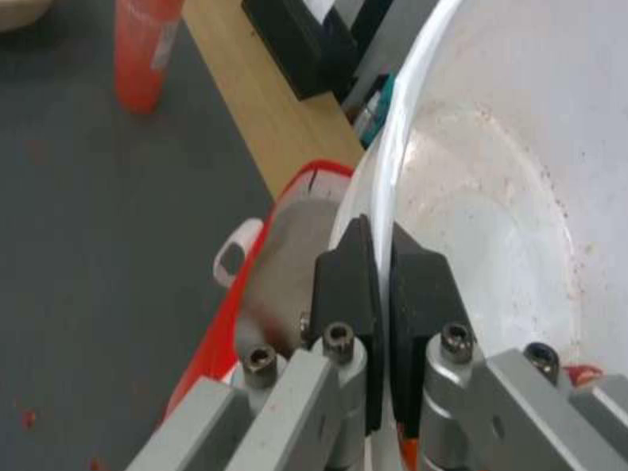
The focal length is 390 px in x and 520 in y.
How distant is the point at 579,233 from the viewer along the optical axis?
0.210 meters

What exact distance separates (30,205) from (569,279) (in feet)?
1.748

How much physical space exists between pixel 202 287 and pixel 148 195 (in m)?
0.119

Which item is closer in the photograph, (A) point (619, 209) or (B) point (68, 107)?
(A) point (619, 209)

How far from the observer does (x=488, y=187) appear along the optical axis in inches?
8.03

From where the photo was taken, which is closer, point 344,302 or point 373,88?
point 344,302

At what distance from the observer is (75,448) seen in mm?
393

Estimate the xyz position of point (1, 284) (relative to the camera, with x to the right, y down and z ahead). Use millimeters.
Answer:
(-323, 39, 420)

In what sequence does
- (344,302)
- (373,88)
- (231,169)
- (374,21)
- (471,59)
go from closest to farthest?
(344,302) → (471,59) → (231,169) → (374,21) → (373,88)

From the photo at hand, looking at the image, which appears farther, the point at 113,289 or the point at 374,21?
the point at 374,21

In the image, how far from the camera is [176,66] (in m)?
0.653

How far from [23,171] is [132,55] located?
6.40 inches

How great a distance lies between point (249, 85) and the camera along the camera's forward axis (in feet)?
2.370

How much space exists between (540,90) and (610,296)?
0.097m

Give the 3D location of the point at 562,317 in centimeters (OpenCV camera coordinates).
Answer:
(14.3, 3.5, 21.0)

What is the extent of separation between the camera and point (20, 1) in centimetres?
48.1

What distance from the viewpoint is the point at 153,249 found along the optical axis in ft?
1.661

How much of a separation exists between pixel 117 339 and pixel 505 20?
44.6cm

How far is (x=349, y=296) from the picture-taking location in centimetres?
9.9

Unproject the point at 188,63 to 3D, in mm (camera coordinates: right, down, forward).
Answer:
(-210, -217, 669)

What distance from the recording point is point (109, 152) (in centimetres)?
53.1

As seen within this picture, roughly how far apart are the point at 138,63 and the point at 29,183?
0.550 ft

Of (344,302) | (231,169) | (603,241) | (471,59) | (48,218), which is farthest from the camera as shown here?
(231,169)
